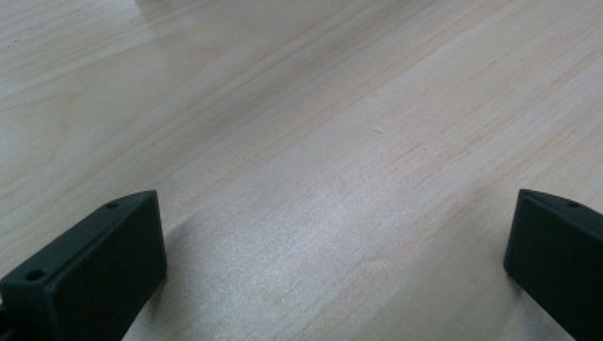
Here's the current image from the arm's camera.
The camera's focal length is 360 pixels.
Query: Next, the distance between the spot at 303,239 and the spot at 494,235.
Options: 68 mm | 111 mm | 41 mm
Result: 68 mm
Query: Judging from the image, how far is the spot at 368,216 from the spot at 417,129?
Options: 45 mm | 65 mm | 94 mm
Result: 45 mm
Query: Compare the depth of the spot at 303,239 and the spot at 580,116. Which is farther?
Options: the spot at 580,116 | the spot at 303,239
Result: the spot at 580,116
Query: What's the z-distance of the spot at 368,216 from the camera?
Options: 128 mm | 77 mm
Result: 128 mm
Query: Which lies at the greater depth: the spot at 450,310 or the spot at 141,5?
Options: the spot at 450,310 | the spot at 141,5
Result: the spot at 141,5
